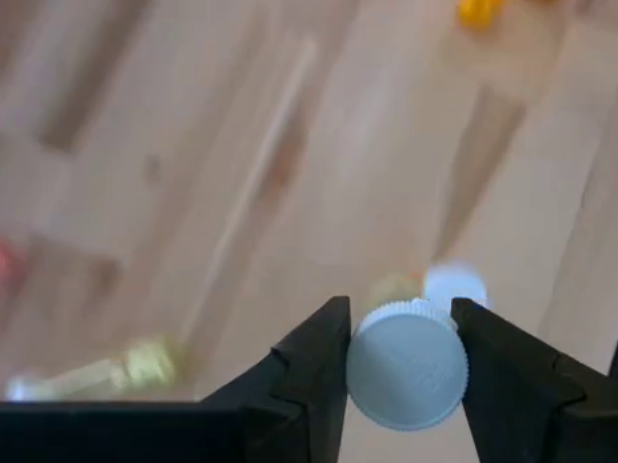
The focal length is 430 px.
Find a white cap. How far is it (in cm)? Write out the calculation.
Location: (409, 374)
Endpoints: (407, 302), (407, 430)
Apparent span = 430 - 302 = 128 px
Actual span ≈ 2.6 cm
Depth = focal length × actual span / apparent span = 430 × 2.6 / 128 = 8.7 cm
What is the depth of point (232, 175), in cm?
23.0
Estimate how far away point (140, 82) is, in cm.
22.5
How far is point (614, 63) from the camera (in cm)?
27.2
